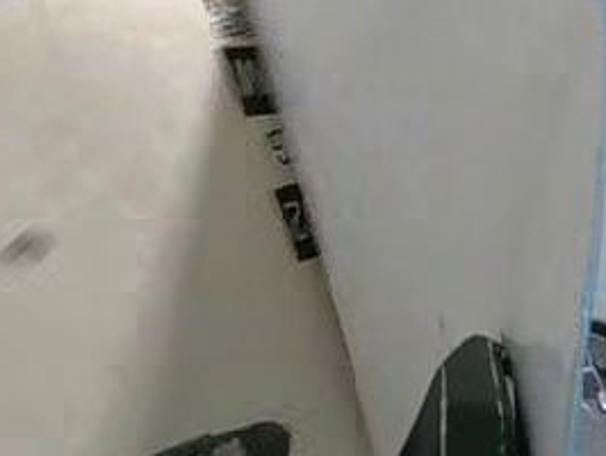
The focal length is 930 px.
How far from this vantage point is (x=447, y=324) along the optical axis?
0.110 metres

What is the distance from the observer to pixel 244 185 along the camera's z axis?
15.3cm

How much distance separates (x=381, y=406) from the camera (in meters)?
0.133

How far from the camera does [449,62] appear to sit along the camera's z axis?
0.105 metres

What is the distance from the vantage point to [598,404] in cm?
8.5

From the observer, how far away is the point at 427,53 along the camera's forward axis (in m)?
0.109

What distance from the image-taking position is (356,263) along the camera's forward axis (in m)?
0.136

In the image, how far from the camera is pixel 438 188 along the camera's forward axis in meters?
0.110

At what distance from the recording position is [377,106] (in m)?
0.124

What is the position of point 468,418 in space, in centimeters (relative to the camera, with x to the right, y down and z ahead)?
(1.5, 1.7, 8.5)
